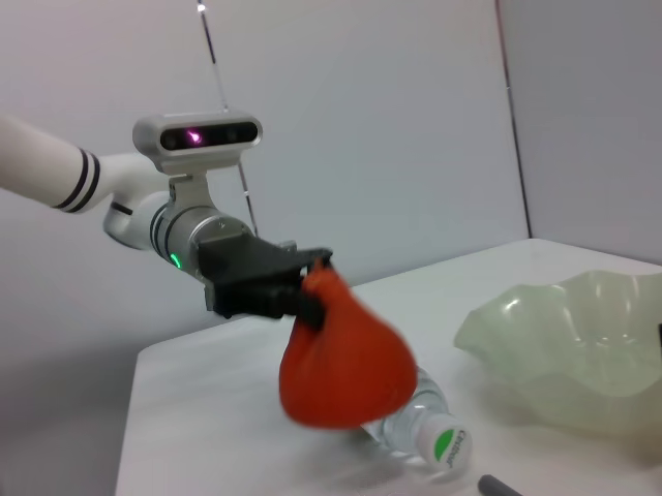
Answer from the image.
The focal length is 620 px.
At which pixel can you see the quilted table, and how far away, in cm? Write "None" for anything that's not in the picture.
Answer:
None
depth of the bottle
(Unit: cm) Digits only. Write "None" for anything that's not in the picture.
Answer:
40.8
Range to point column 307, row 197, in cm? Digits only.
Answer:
88.5
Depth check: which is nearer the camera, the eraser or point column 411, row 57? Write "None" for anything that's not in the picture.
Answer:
None
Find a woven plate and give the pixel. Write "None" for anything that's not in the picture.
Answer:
None
